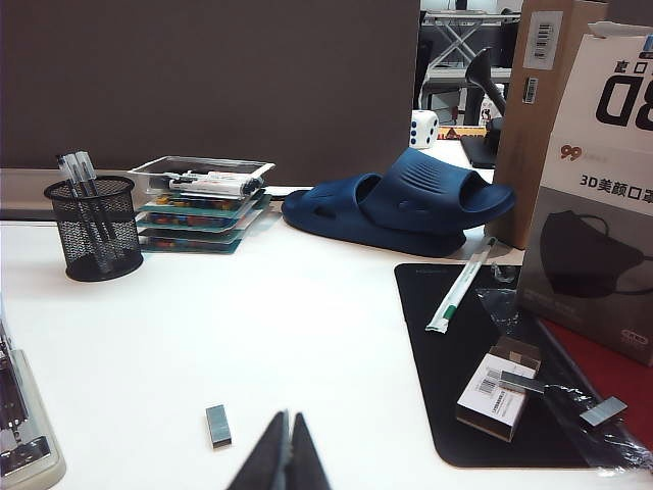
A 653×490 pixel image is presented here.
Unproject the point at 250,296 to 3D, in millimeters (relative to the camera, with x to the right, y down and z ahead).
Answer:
(-87, 56, 493)

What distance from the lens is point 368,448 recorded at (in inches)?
12.24

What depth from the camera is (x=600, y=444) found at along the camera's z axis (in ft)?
1.02

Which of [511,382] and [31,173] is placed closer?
[511,382]

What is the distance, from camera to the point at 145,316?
45.6 cm

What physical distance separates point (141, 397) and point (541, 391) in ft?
0.97

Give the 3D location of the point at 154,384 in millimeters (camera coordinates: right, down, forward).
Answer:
(-140, 111, 367)

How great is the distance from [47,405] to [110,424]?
0.06 m

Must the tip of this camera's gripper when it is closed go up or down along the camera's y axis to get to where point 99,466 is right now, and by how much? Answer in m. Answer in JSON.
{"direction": "down", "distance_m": 0.105}

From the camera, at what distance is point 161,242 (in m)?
0.60

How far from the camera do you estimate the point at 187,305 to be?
0.47 metres

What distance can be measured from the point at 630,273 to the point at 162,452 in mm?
369

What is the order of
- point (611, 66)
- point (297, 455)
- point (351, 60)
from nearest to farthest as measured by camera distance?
point (297, 455)
point (611, 66)
point (351, 60)

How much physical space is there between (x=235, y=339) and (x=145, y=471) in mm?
142

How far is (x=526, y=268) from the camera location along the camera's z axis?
44.4cm

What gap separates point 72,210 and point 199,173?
0.673 ft

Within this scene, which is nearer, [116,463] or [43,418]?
[116,463]

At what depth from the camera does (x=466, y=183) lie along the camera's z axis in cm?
59.3

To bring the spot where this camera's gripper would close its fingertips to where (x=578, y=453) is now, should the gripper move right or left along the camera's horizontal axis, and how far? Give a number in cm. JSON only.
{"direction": "right", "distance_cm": 16.9}

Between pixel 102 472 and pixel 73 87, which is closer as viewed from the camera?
pixel 102 472

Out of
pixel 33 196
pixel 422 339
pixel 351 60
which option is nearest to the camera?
pixel 422 339

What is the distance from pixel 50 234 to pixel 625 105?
2.234ft

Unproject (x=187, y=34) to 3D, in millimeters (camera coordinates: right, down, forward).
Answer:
(-216, -311, 693)

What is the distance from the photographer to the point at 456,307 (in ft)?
1.49

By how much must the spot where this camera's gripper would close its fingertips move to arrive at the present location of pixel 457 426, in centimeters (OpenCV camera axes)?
(9.6, 9.1, 23.0)

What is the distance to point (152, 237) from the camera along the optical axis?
1.990 feet

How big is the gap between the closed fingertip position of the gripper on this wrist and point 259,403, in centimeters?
26.9
